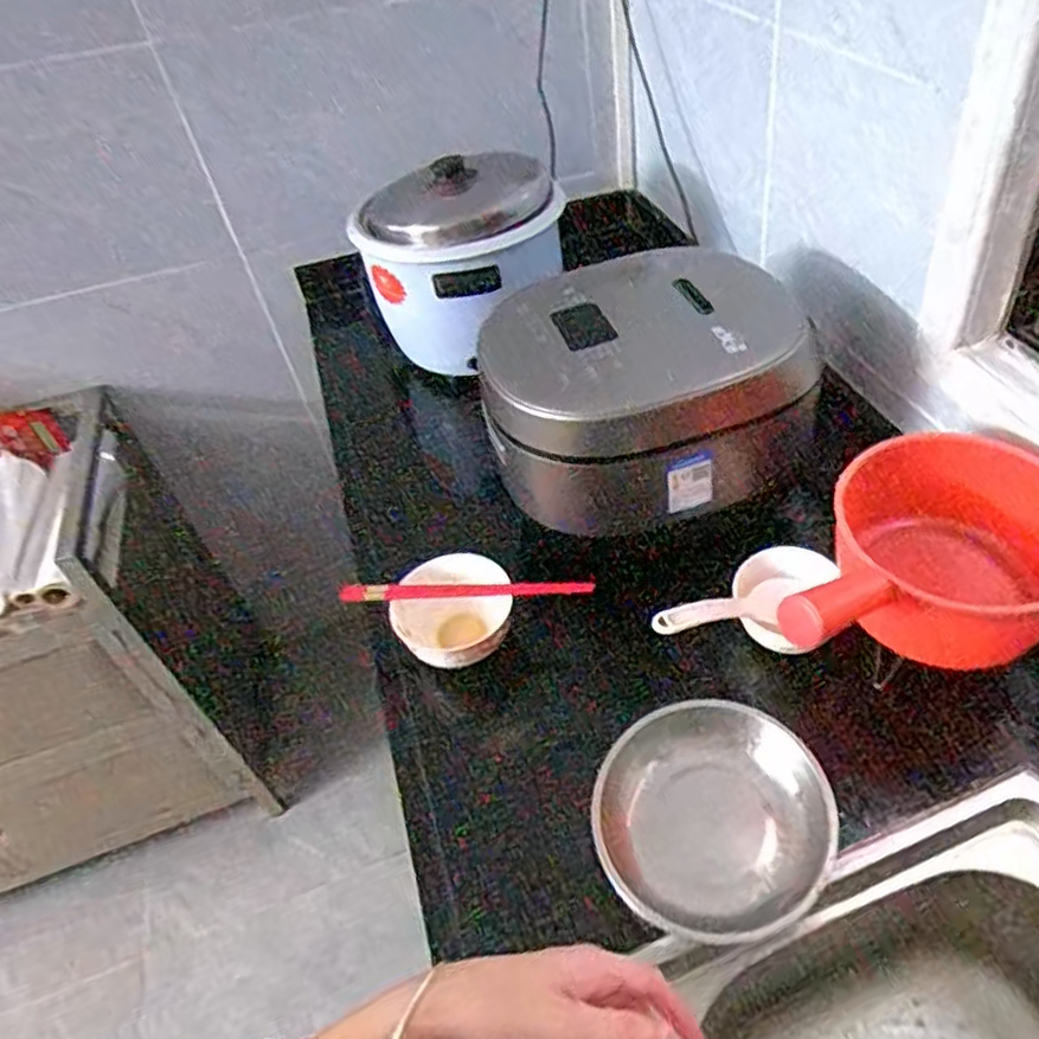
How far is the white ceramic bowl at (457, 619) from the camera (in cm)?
74.0
